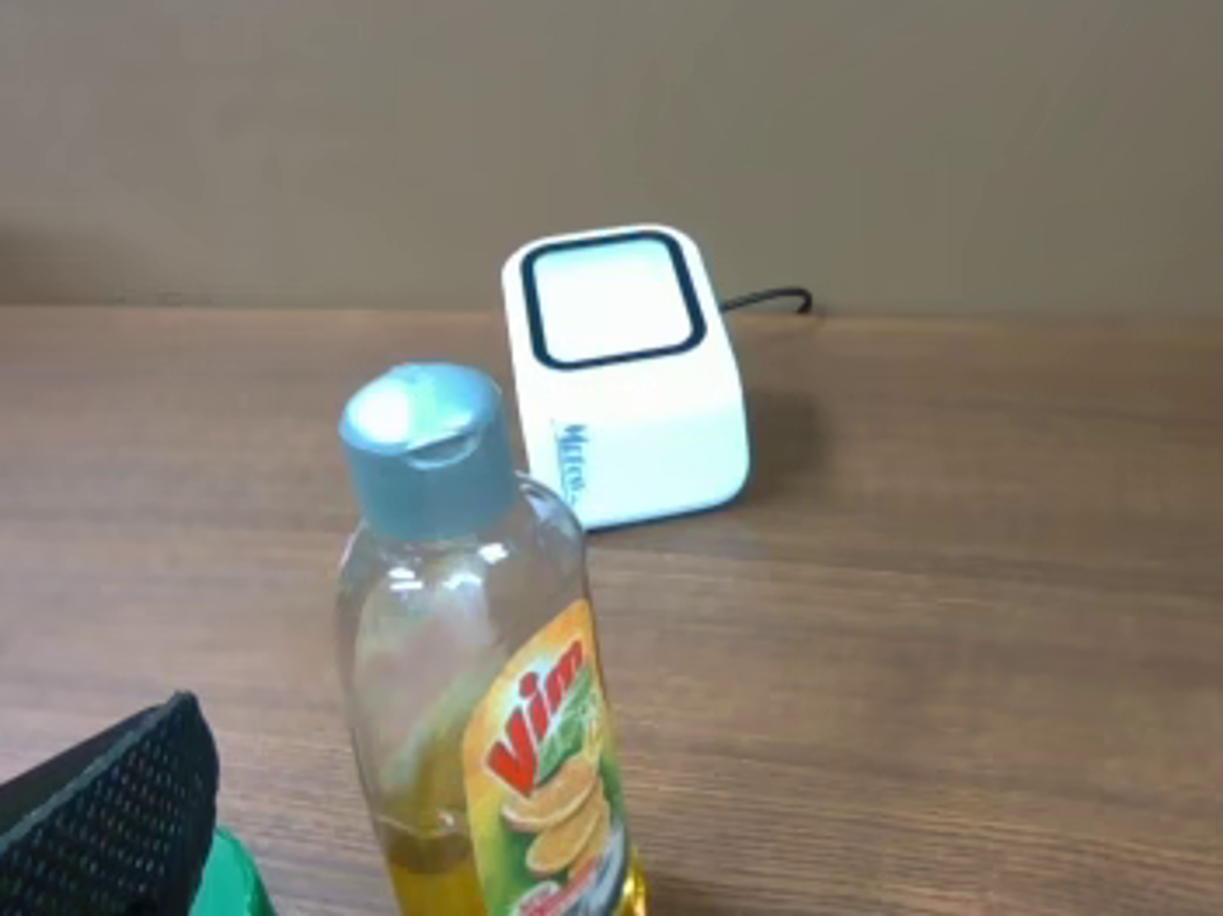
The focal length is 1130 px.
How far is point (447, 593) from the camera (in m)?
0.227
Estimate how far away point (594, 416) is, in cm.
44.7
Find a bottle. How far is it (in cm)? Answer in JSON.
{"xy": [465, 597], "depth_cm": 22.9}
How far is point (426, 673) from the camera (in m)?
0.229
